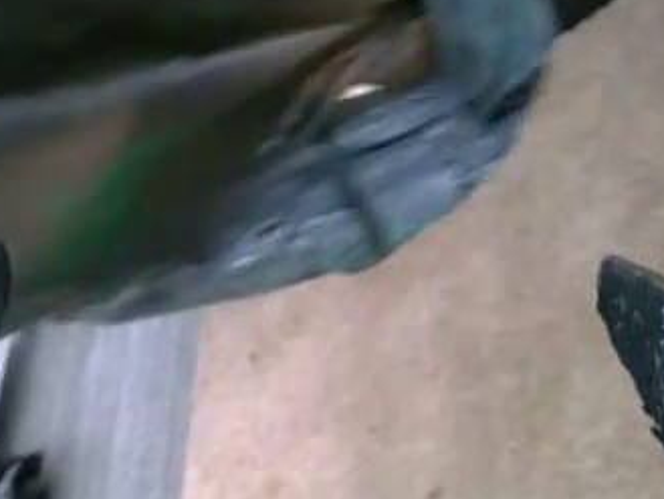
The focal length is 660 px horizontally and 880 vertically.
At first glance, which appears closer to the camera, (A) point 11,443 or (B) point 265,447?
(B) point 265,447

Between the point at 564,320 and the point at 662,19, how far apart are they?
0.215m

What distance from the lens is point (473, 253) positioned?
660 millimetres

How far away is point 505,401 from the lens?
0.583 m

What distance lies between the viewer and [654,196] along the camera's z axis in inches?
22.07

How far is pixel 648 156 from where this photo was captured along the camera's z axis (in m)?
0.575

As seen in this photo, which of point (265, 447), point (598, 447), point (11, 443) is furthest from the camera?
point (11, 443)

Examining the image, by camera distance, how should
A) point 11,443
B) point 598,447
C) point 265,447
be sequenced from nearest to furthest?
point 598,447, point 265,447, point 11,443

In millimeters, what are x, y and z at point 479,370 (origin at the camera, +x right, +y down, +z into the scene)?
(126, 80, 610)

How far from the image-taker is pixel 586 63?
645 millimetres

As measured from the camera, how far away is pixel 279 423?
75.9 cm

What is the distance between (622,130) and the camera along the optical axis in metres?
0.599

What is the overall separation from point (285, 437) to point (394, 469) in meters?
0.157

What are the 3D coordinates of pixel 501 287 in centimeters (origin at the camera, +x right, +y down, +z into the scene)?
(14.9, 2.6, 62.5)

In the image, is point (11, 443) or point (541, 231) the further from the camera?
point (11, 443)

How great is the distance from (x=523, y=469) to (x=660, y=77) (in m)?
0.270

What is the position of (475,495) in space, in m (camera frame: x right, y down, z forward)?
(0.115, 0.153, 0.569)

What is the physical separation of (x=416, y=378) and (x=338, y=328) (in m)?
0.125

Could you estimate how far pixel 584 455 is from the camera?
526 millimetres

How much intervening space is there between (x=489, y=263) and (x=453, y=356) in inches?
2.92

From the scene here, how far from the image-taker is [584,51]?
65.2 cm

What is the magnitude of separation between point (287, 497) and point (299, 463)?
0.030 meters
